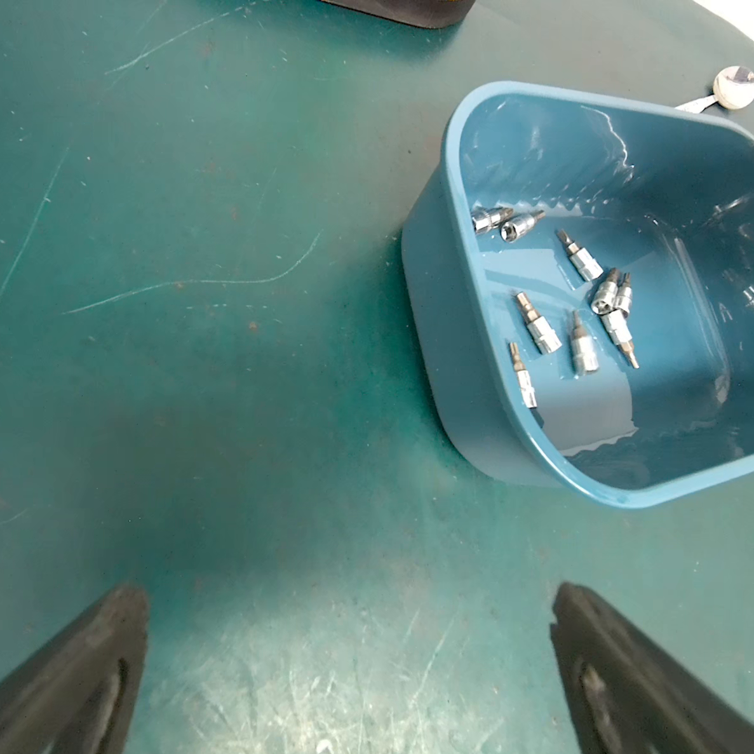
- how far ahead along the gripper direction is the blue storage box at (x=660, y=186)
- 8.6 inches
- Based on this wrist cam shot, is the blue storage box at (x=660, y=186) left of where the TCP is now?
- no
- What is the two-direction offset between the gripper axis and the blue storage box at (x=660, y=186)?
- right: 7.5 inches, up: 2.6 inches
